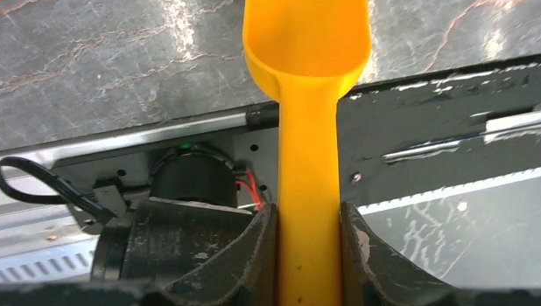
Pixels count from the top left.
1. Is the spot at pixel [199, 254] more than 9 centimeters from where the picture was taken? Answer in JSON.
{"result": true}
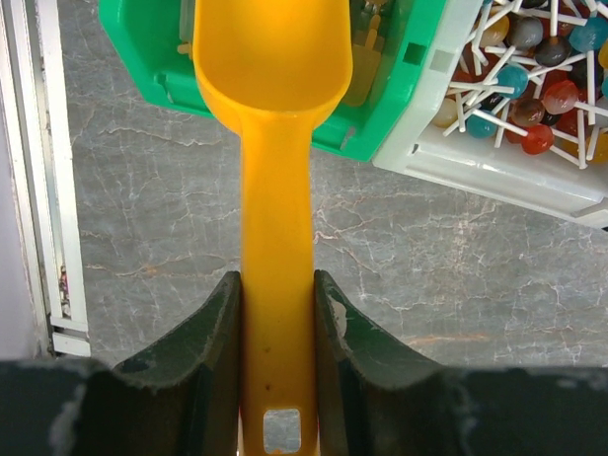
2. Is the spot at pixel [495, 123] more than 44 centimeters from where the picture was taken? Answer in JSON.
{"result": false}
